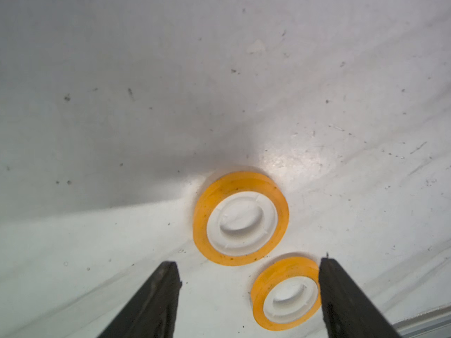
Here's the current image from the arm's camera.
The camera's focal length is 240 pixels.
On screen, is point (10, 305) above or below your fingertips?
below
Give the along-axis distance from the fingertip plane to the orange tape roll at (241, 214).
4.1 cm
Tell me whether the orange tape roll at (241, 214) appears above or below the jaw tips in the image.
above
